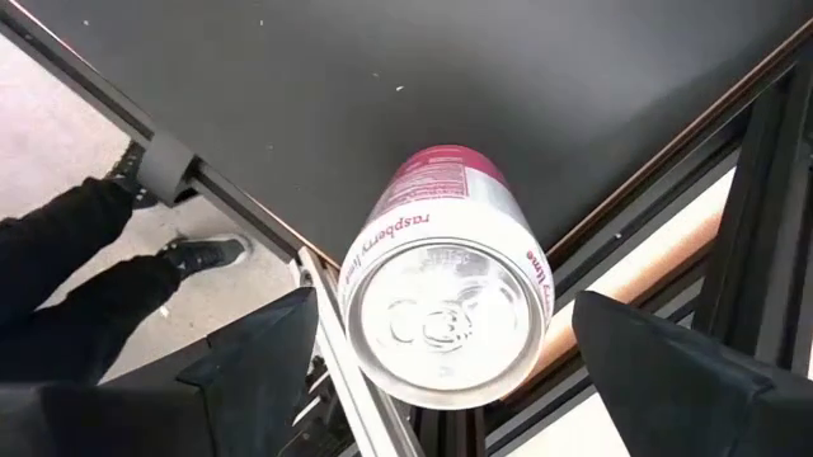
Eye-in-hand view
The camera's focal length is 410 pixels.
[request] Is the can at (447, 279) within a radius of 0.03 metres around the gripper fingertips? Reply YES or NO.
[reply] YES
